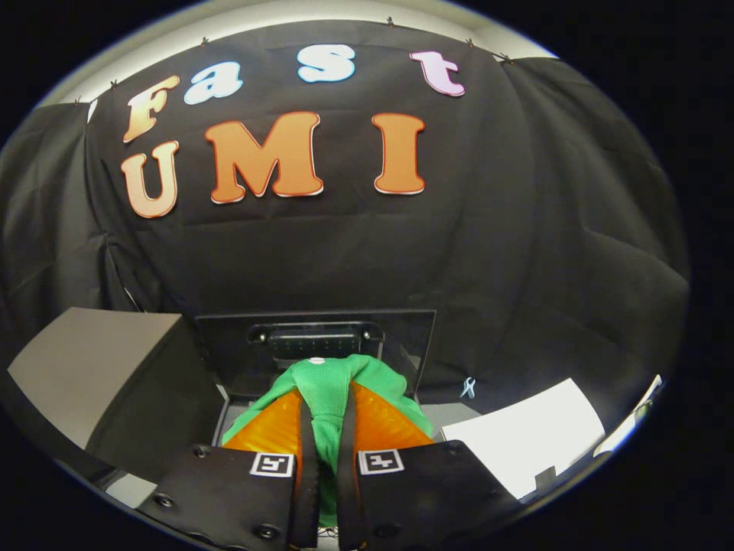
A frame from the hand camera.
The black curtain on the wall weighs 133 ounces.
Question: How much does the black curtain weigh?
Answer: The black curtain weighs 133 ounces.

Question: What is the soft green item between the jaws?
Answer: Cloth

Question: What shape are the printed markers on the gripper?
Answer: Roughly square

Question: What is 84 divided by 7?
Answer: It is 12

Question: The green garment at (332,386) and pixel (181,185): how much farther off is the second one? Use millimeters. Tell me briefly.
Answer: Just about 536 millimeters.

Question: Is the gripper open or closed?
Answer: The gripper is closed on the item it is holding.

